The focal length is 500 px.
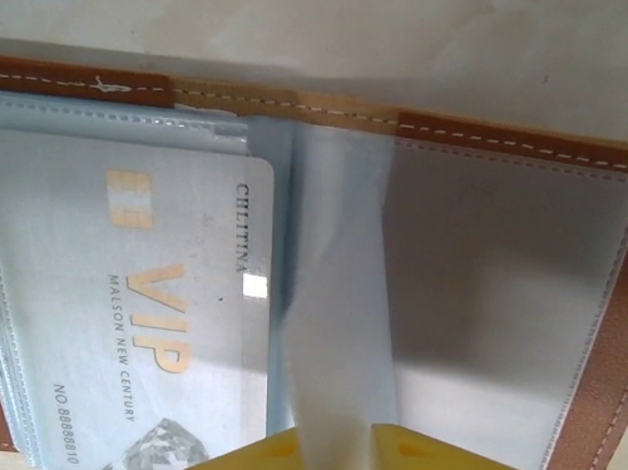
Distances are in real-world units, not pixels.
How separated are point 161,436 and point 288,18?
10.6 centimetres

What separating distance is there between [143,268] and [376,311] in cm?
5.2

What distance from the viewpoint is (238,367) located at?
0.117 m

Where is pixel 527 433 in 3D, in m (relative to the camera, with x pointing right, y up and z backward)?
(0.056, -0.052, -0.123)

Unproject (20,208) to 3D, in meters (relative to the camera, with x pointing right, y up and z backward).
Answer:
(-0.063, 0.006, -0.109)

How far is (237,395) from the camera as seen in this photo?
120mm

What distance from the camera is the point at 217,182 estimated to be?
0.330 feet

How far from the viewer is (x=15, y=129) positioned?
104mm

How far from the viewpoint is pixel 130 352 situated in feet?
0.390

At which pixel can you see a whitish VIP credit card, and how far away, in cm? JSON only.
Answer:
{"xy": [132, 318], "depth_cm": 11.5}

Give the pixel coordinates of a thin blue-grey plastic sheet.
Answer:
(339, 268)

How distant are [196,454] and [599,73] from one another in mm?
128

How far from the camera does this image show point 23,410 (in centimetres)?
13.1

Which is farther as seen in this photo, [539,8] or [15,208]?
[15,208]

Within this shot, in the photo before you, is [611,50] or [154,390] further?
[154,390]

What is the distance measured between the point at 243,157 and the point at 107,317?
5.1cm

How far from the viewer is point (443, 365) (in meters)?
0.117

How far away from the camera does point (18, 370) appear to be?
0.125 metres
